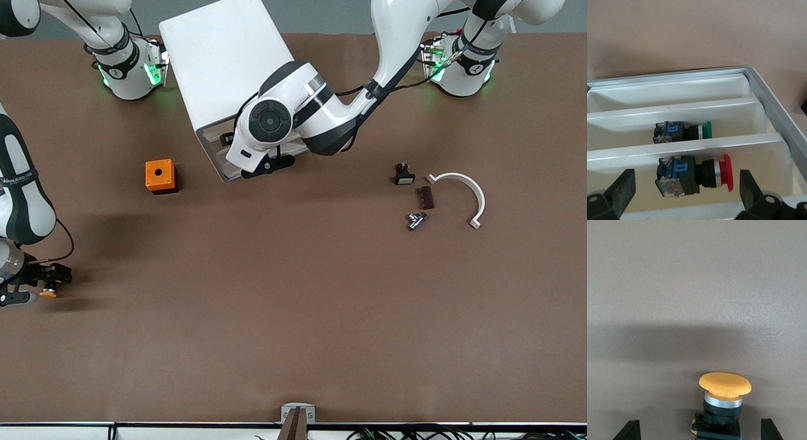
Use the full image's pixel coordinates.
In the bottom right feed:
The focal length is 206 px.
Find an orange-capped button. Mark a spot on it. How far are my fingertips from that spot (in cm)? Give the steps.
Where the fingertips would meet: at (700, 423), depth: about 16.4 cm
Orange-capped button: at (725, 384), depth: about 15.7 cm
Ahead = object depth - fingertip depth = 15.7 - 16.4 = -0.7 cm
Right of the fingertips: about 1.9 cm
Down from the fingertips: about -3.3 cm
Distance = sqrt(ahead^2 + right^2 + down^2) = sqrt((-0.7)^2 + 1.9^2 + (-3.3)^2) = 3.9 cm
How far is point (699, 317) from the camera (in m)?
0.17
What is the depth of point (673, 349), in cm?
17.3
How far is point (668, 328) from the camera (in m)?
0.17
